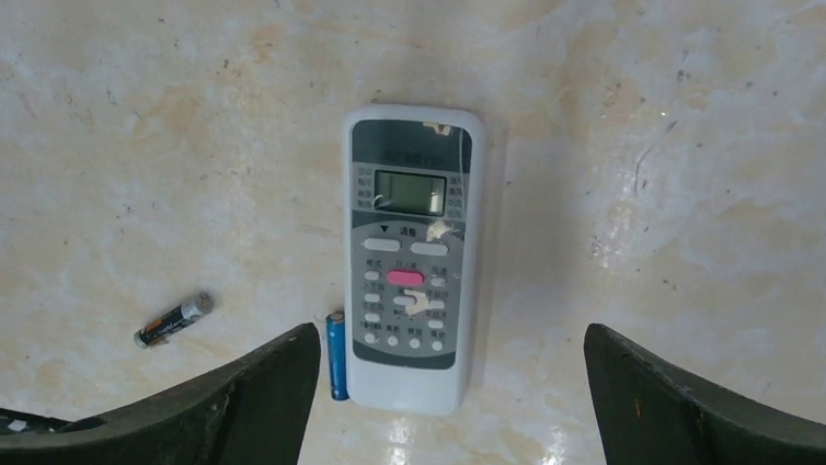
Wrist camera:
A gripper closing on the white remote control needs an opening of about 0.05 m.
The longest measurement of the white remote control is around 0.13 m.
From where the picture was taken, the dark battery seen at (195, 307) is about 0.22 m away.
